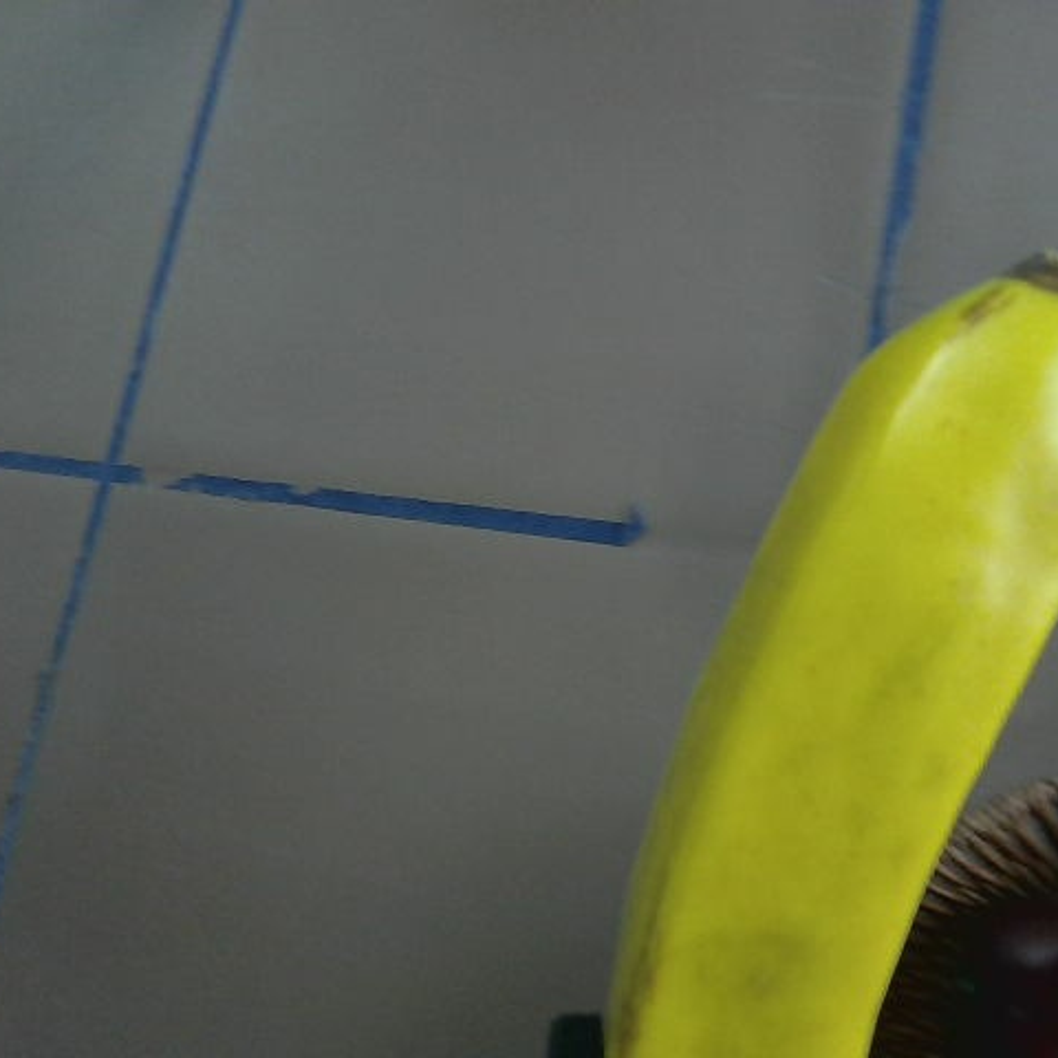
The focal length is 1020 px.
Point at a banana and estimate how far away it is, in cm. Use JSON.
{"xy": [924, 549], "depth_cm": 11.9}
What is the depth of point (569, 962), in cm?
39.7
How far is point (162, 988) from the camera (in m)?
0.46
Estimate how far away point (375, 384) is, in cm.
49.9
